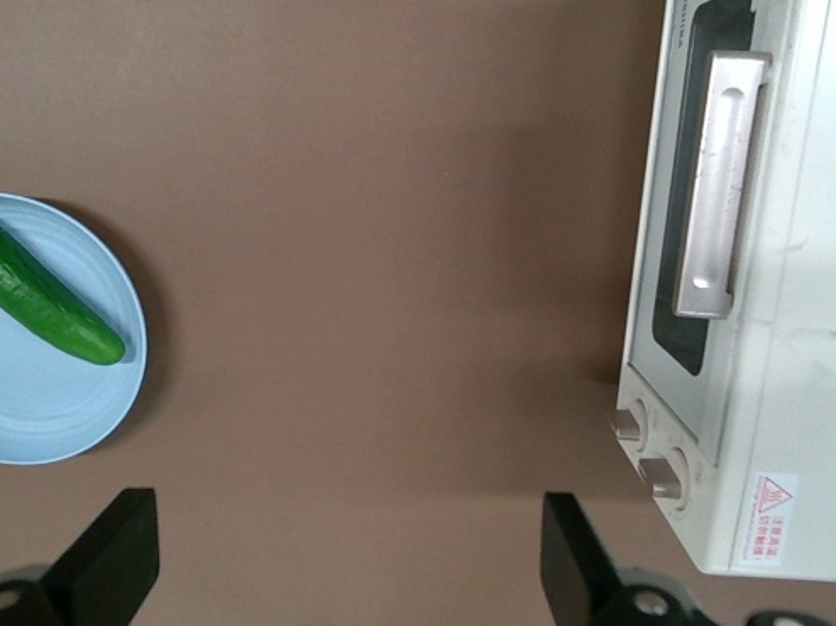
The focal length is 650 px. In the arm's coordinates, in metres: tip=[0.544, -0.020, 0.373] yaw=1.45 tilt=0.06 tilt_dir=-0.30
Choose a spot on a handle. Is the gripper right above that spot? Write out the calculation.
Handle: pixel (720, 181)
Where the gripper would land: (398, 246)
Error right in the picture ≈ 0.163 m
Error up in the picture ≈ 0.060 m
Picture right, in the arm's axes = (cos(yaw), sin(yaw)) = (cos(1.45), sin(1.45)) = (0.121, 0.993)
Picture up, in the arm's axes = (-sin(yaw), cos(yaw)) = (-0.993, 0.121)
Move = error right × picture right + error up × picture up = 0.163 × (0.121, 0.993) + 0.060 × (-0.993, 0.121) = (-0.040, 0.169) m
Target = tip + move = (0.544, -0.020) + (-0.040, 0.169) = (0.504, 0.149) m
Length of the move = √((-0.040)² + 0.169²) = 0.174 m
Lined up (within 0.02 m)? 0.174 ≥ 0.02, so no
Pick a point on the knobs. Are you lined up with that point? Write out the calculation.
Knobs: pixel (660, 474)
Where the gripper would land: (398, 246)
Error right in the picture ≈ 0.159 m
Error up in the picture ≈ -0.119 m
Picture right, in the arm's axes = (cos(yaw), sin(yaw)) = (cos(1.45), sin(1.45)) = (0.121, 0.993)
Picture up, in the arm's axes = (-sin(yaw), cos(yaw)) = (-0.993, 0.121)
Move = error right × picture right + error up × picture up = 0.159 × (0.121, 0.993) + (-0.119) × (-0.993, 0.121) = (0.137, 0.143) m
Target = tip + move = (0.544, -0.020) + (0.137, 0.143) = (0.681, 0.123) m
Length of the move = √(0.137² + 0.143²) = 0.198 m
Lined up (within 0.02 m)? 0.198 ≥ 0.02, so no
